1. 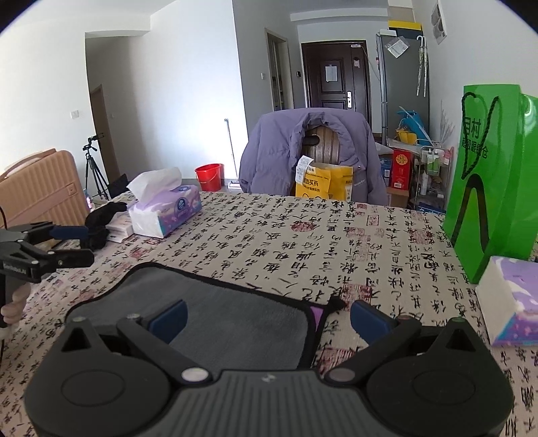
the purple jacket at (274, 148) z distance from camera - 3.0 feet.
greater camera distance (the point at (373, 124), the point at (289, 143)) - The point at (373, 124).
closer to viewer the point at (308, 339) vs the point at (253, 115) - The point at (308, 339).
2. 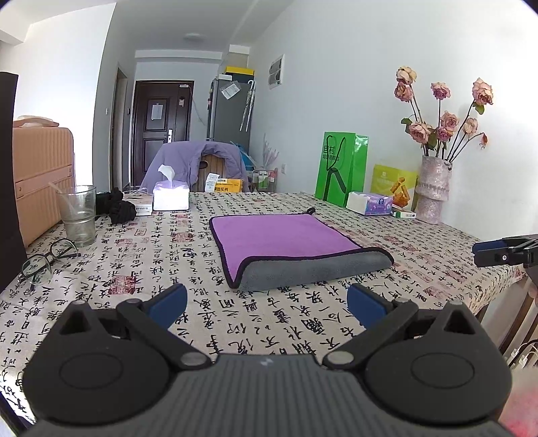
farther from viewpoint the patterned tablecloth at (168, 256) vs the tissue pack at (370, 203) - The tissue pack.
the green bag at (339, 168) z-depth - 2.8 feet.
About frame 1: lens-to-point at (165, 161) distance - 10.6 feet.
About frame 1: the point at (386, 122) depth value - 7.6 feet.
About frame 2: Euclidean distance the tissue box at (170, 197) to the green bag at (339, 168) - 1.9 feet.
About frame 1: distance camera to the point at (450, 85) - 3.9 feet.
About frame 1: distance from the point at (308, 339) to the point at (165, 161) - 11.8 feet.
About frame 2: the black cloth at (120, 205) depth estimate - 1.7 feet.
